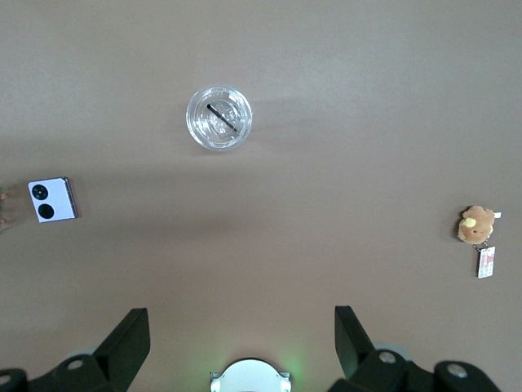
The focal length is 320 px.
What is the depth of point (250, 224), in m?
0.66
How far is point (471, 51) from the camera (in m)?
0.57
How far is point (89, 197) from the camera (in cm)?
64.3
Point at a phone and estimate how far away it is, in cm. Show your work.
Pixel: (52, 201)
Edge pixels: (47, 179), (58, 220)
Size in the image = sqrt((58 - 47)^2 + (220 - 179)^2) = 42 px
Actual size ≈ 8.5 cm
Distance = focal length * actual size / size in the image = 320 * 8.5 / 42 = 64.8 cm
